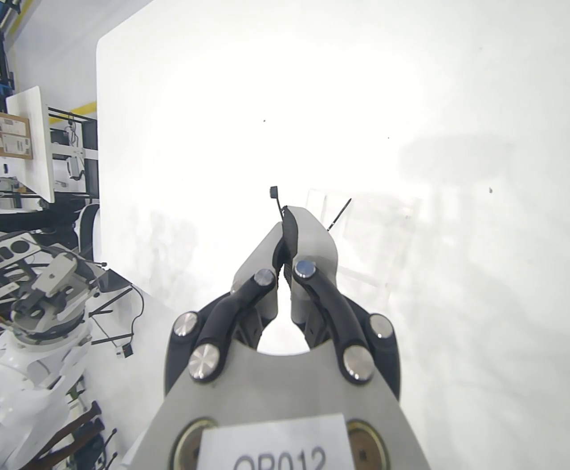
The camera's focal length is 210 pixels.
Input: Q: distance between the spot at (455, 395) and the spot at (492, 44)?
a. 13 cm
b. 45 cm
c. 30 cm
d. 20 cm
Output: c
Input: The spot at (455, 395) is how far from the camera?
a. 10 cm
b. 18 cm
c. 34 cm
d. 63 cm
Output: b
Input: Can you tell how far the spot at (526, 123) is from the camera?
a. 15 cm
b. 7 cm
Output: a
Input: distance from camera to the spot at (492, 44)?
a. 27 cm
b. 15 cm
Output: b
Input: Tell me which of the spot at (110, 143) and the spot at (503, 105) is more distant from the lens.
a. the spot at (503, 105)
b. the spot at (110, 143)
Output: b
